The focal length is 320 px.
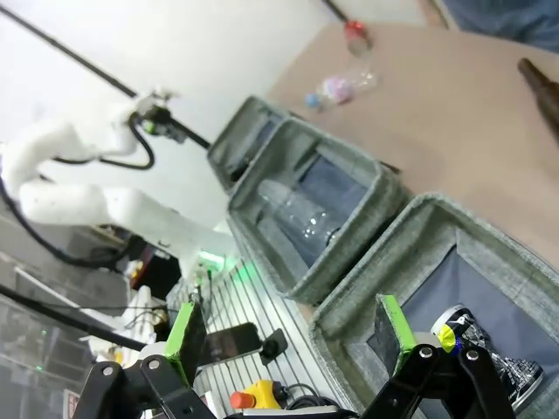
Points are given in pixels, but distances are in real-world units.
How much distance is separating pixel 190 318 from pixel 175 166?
1438mm

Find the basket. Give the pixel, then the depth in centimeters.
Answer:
[393, 253], 34.4 centimeters

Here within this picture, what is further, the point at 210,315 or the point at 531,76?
the point at 210,315

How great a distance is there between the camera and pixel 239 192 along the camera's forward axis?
61.5 cm

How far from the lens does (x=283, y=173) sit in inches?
24.88

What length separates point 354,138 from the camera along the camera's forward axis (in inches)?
23.25

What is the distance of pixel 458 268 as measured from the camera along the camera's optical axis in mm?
332

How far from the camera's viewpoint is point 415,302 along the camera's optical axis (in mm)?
355

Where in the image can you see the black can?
[493,352]

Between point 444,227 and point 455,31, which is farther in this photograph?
point 455,31

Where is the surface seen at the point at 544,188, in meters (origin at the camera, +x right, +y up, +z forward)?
(0.318, 0.033, 0.287)

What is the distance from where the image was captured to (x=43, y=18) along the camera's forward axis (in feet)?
2.98

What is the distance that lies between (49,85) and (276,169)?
126.1 cm

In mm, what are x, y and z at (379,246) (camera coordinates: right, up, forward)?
(109, -34, 337)

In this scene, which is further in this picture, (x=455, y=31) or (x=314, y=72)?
(x=314, y=72)

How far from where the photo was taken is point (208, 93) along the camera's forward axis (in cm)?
130.7

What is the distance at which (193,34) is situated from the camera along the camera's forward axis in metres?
1.17

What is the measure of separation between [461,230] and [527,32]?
394 mm

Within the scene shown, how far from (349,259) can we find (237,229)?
0.23 meters
